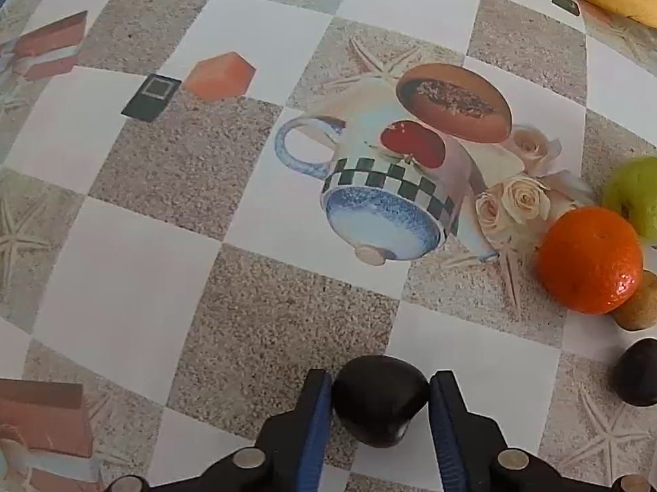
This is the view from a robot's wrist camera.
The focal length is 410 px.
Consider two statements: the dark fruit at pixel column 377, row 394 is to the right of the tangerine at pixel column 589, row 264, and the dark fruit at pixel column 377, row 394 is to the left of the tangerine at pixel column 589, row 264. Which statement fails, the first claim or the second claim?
the first claim
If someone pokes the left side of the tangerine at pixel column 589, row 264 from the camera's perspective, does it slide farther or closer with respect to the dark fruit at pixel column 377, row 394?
farther
